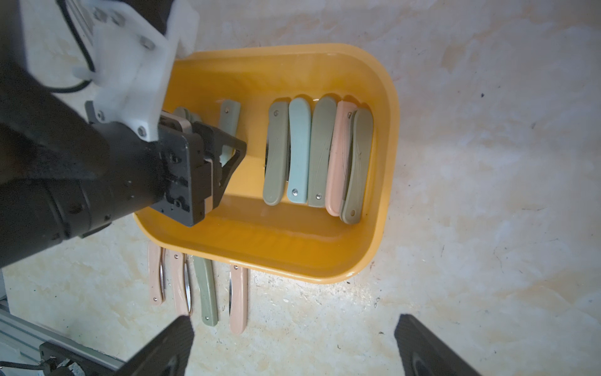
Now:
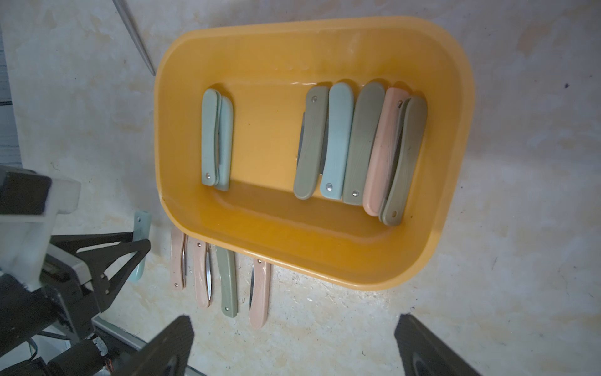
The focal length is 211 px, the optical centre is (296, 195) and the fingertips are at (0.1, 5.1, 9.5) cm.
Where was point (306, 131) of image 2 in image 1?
[271, 142]
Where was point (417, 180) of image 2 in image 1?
[369, 182]
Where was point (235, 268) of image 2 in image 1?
[213, 277]
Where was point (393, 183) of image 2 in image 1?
[349, 185]
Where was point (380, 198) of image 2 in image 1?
[340, 200]
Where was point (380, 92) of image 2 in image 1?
[332, 105]
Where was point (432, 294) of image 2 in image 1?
[394, 284]
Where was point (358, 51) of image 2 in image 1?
[311, 71]
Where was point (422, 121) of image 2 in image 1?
[369, 129]
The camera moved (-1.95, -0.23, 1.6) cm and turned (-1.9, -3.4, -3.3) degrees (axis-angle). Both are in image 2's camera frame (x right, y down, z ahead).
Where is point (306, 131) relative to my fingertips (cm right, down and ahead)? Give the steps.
Same point in image 1: (271, 142)
Lens distortion: small
Without the rotation = (271, 142) rotated by (1.9, 3.4, 3.3) degrees = (287, 134)
Disparity in x = 287 - 306 = -19 px
Pixels from centre = 287 - 296 = -9 px
Depth = (focal length × move right - pixels from centre × move ahead) / disparity = (211 × (-1.95) - (-9) × 1.6) / (-19) = (-411.45 - (-14.4)) / (-19) = -397.05 / (-19) = 20.9 cm
Right of the camera ≈ 1.0 cm
Down from the camera ≈ -5.9 cm
From the fingertips = (right, down, depth) - fingertips = (1.0, -5.9, 20.9) - (0.1, 5.1, 9.5) = (0.9, -11.0, 11.4) cm
Would closing now pinch that exact spot? no
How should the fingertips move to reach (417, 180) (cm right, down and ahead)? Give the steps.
Same point in image 1: (369, 182)
Lens distortion: small
Without the rotation = (369, 182) rotated by (1.9, 3.4, 3.3) degrees = (384, 179)
Disparity in x = 384 - 417 = -33 px
Pixels from centre = 384 - 296 = 88 px
Depth = (focal length × move right - pixels from centre × move ahead) / disparity = (211 × (-1.95) - 88 × 1.6) / (-33) = (-411.45 - 140.8) / (-33) = -552.25 / (-33) = 16.7 cm
Right of the camera = (x - centre x) × depth / focal length = (417 - 296) × 16.7 / 211 = 9.6 cm
Down from the camera = (y - centre y) × depth / focal length = (180 - 195) × 16.7 / 211 = -1.2 cm
From the fingertips = (right, down, depth) - fingertips = (9.6, -1.2, 16.7) - (0.1, 5.1, 9.5) = (9.5, -6.3, 7.2) cm
Would closing now pinch that exact spot? no
